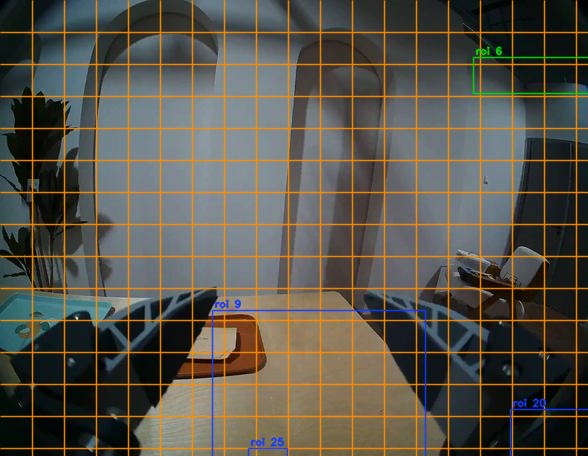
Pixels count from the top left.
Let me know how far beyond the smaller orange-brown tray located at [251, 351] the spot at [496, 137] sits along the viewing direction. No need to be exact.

roughly 1.8 metres

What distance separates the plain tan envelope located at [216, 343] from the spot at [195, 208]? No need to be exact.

roughly 1.3 metres

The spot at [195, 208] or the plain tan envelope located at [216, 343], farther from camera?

the spot at [195, 208]

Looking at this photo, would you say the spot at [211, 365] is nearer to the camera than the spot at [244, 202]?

yes

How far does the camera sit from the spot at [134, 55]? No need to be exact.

roughly 1.2 metres

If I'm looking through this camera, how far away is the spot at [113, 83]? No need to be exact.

roughly 1.2 metres

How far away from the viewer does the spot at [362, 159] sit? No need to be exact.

roughly 1.8 metres

